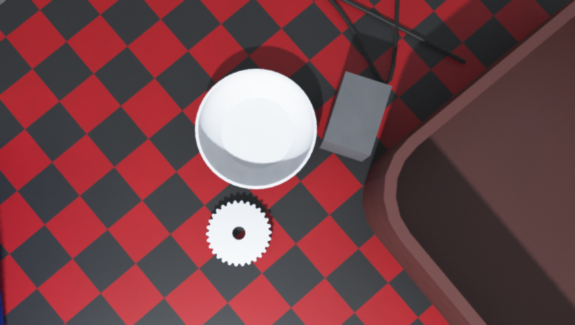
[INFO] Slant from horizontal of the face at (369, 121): 0°
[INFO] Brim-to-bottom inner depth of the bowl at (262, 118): 0.023 metres
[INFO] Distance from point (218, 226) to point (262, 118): 0.096 metres
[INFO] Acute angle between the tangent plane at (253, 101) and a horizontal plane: 0°
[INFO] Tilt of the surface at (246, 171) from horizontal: 35°
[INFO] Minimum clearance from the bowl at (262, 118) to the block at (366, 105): 0.005 metres
